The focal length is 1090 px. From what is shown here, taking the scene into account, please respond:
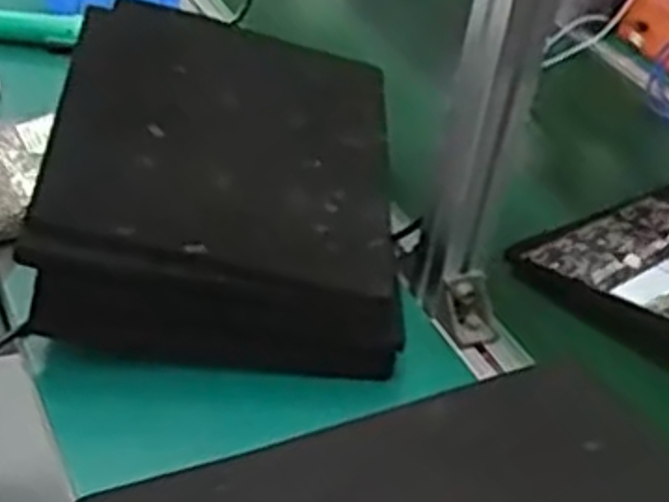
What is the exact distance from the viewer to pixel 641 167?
1404 millimetres

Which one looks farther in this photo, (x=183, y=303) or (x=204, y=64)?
(x=204, y=64)

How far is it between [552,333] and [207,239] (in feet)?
0.992

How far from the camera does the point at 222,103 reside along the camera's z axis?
0.867m

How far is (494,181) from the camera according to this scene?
2.643ft

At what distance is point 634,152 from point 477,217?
668mm

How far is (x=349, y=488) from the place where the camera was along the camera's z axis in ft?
1.940

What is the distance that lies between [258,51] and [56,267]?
0.330m

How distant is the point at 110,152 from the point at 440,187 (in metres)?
0.245

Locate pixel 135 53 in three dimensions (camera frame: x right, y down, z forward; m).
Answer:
(-0.162, -0.160, 0.890)

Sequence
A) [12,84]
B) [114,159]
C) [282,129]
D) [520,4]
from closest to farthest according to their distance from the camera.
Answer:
1. [520,4]
2. [114,159]
3. [282,129]
4. [12,84]

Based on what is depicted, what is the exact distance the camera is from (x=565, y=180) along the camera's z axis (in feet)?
4.426

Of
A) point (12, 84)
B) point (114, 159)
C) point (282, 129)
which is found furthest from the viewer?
point (12, 84)

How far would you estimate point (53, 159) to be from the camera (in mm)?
778

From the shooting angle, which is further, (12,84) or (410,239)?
(12,84)

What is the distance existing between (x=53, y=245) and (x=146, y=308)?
7.3cm

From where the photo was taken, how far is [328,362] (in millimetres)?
764

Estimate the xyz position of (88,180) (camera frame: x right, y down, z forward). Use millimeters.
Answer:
(-172, -49, 762)

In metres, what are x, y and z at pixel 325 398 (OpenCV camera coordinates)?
(-0.007, 0.102, 0.755)

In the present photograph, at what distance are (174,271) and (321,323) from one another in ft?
0.351

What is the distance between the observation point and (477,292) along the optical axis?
32.89 inches

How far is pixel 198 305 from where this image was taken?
729 millimetres
